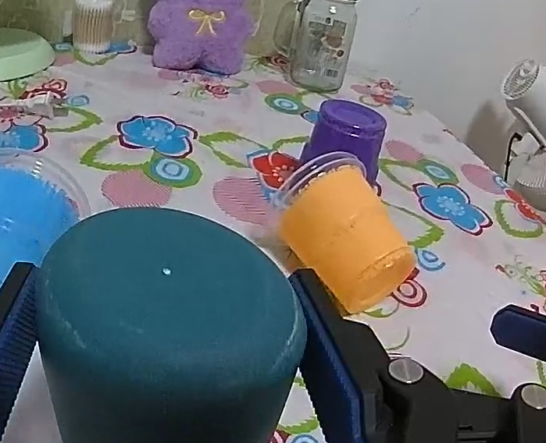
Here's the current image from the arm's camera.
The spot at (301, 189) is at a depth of 303 millimetres.
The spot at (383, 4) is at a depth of 720 millimetres.
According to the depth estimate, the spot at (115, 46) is 611 millimetres from the camera.
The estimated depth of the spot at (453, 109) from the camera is 896 millimetres.
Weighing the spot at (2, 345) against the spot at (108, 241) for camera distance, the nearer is the spot at (2, 345).
